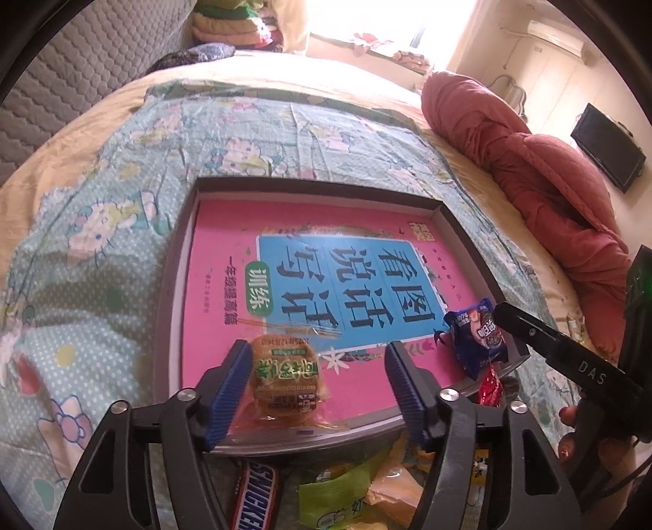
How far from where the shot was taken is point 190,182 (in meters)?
0.243

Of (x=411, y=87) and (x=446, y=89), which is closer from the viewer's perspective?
(x=446, y=89)

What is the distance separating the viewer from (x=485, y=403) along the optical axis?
0.121 meters

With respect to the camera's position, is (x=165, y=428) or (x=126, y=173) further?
(x=126, y=173)

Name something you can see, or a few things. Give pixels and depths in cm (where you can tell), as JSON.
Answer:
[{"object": "blue title panel", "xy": [346, 277], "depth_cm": 21.7}, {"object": "green packet", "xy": [338, 506]}, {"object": "pink quilt", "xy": [530, 162]}, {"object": "grey shallow tray", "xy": [175, 285], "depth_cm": 15.7}]

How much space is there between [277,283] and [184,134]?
0.989ft

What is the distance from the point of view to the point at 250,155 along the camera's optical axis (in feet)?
0.983

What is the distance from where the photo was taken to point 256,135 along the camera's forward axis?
13.16 inches

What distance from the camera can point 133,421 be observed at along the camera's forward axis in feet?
0.190

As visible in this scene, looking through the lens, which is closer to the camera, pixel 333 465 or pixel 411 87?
pixel 333 465

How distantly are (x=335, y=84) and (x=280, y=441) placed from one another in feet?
3.219

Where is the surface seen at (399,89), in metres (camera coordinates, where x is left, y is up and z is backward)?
(-0.419, 1.022, -1.021)

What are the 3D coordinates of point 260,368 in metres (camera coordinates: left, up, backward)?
(0.033, -0.048, -0.129)

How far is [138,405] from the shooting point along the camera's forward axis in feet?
0.370

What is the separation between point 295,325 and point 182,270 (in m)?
0.095

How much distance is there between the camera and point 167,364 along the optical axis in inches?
4.79

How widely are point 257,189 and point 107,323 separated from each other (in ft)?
0.610

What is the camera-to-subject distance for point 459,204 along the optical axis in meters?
0.401
